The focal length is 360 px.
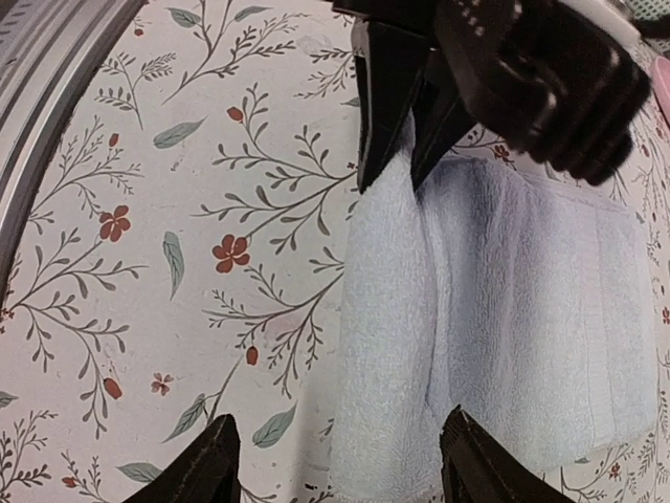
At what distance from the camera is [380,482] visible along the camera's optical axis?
11.7 cm

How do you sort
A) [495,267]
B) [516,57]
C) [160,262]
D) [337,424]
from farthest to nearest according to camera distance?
[495,267], [160,262], [337,424], [516,57]

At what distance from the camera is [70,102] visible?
16.2 centimetres

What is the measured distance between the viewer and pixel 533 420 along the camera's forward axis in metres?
0.155

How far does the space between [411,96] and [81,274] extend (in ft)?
0.550

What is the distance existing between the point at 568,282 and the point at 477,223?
0.243 feet

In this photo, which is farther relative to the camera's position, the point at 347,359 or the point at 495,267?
the point at 495,267

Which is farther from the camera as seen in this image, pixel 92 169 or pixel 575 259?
pixel 575 259

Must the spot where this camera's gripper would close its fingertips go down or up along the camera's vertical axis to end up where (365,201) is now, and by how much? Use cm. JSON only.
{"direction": "up", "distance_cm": 7.2}

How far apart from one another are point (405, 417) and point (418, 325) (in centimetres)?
3.6

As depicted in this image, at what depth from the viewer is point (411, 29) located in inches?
3.91

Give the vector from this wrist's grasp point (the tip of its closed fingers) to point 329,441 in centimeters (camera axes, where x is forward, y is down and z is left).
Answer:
(5.6, 3.6, 0.5)

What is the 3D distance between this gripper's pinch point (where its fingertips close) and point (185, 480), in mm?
47

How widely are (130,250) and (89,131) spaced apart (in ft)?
0.260

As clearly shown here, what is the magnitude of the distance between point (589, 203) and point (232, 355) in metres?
0.245

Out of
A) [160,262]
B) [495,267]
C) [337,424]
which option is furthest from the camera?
[495,267]

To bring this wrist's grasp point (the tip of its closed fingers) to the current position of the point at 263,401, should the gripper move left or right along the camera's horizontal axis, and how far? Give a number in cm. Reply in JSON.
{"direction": "left", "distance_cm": 3.4}

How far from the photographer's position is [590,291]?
0.611ft

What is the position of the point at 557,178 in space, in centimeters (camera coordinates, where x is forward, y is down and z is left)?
(21.7, -5.0, -15.7)

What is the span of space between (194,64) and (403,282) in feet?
0.569

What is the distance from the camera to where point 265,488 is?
137 millimetres

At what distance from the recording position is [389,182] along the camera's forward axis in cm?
14.4

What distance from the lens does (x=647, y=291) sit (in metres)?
0.203

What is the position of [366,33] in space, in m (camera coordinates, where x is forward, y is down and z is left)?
(0.104, -0.072, -0.010)

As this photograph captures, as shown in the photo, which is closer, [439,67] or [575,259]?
[439,67]

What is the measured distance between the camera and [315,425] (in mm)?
150

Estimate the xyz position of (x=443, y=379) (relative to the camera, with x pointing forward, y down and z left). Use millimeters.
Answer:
(154, 61, -50)
